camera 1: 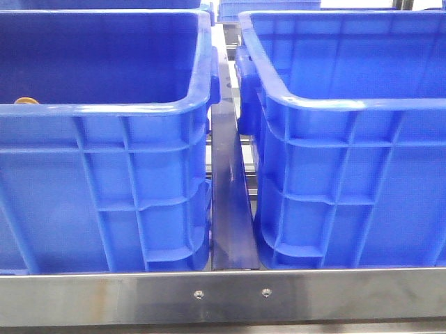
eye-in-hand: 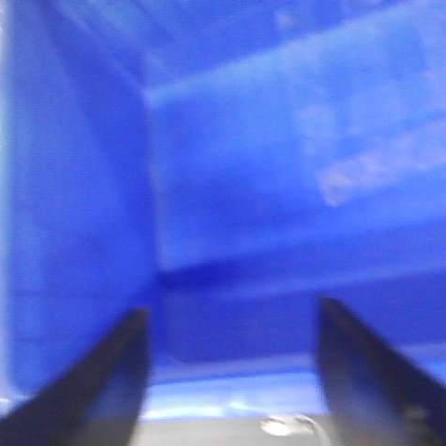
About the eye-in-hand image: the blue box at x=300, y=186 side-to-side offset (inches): 2.3 right
